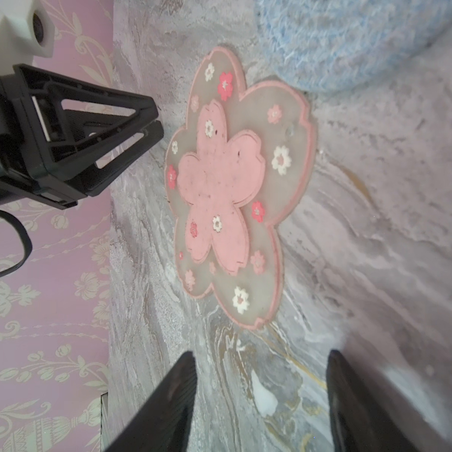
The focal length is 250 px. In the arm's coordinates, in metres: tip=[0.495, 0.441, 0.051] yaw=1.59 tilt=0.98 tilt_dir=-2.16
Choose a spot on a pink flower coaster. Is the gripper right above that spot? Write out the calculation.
Pink flower coaster: pixel (240, 154)
Going straight down, the gripper lands at: (302, 344)
Error right in the picture ≈ -0.040 m
Error up in the picture ≈ 0.085 m
Picture right, in the arm's axes = (cos(yaw), sin(yaw)) = (cos(1.59), sin(1.59)) = (-0.019, 1.000)
Picture up, in the arm's axes = (-sin(yaw), cos(yaw)) = (-1.000, -0.019)
Move = error right * picture right + error up * picture up = -0.040 * (-0.019, 1.000) + 0.085 * (-1.000, -0.019) = (-0.084, -0.042) m
Goal = tip + move = (0.495, 0.441) + (-0.084, -0.042) = (0.411, 0.399) m
Length of the move = sqrt((-0.084)^2 + (-0.042)^2) = 0.094 m
Lined up (within 0.02 m)? 0.094 >= 0.02, so no
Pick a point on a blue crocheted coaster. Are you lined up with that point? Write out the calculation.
Blue crocheted coaster: pixel (330, 43)
Going straight down, the gripper lands at: (302, 344)
Error right in the picture ≈ 0.022 m
Error up in the picture ≈ 0.109 m
Picture right, in the arm's axes = (cos(yaw), sin(yaw)) = (cos(1.59), sin(1.59)) = (-0.019, 1.000)
Picture up, in the arm's axes = (-sin(yaw), cos(yaw)) = (-1.000, -0.019)
Move = error right * picture right + error up * picture up = 0.022 * (-0.019, 1.000) + 0.109 * (-1.000, -0.019) = (-0.109, 0.020) m
Goal = tip + move = (0.495, 0.441) + (-0.109, 0.020) = (0.386, 0.461) m
Length of the move = sqrt((-0.109)^2 + 0.020^2) = 0.111 m
Lined up (within 0.02 m)? 0.111 >= 0.02, so no
